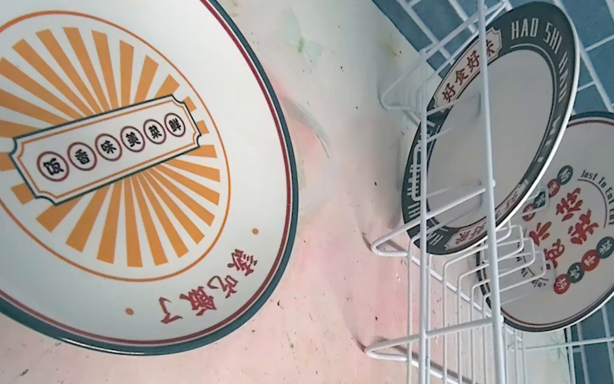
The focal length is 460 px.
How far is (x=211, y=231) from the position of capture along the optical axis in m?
0.267

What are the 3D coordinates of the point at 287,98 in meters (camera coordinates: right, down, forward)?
(-0.014, -0.060, 0.363)

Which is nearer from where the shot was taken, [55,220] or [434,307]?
[55,220]

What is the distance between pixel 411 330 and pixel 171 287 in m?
0.207

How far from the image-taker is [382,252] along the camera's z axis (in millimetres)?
384

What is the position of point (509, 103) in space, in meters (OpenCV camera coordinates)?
(0.154, -0.059, 0.361)

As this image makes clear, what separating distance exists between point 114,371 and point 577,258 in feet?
1.316

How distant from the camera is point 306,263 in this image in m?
0.320

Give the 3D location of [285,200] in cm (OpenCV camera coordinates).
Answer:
(-1.3, 0.8, 29.7)

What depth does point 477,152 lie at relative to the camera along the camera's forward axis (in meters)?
0.376

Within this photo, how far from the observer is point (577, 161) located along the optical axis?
0.452 meters

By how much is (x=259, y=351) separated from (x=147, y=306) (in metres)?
0.078

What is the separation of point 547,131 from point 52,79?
286 mm

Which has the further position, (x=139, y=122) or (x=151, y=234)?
(x=139, y=122)

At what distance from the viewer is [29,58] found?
9.14 inches

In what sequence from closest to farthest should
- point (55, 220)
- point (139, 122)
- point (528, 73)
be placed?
point (55, 220), point (139, 122), point (528, 73)

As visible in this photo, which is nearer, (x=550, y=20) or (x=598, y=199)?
(x=550, y=20)

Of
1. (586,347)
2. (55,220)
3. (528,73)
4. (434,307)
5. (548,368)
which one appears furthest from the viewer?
(586,347)

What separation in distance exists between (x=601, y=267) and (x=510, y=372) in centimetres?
17.6

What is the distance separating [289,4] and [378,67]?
116 mm

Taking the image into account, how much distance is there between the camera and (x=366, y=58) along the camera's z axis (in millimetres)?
463

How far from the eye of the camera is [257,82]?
31.2 centimetres

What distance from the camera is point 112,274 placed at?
8.79 inches
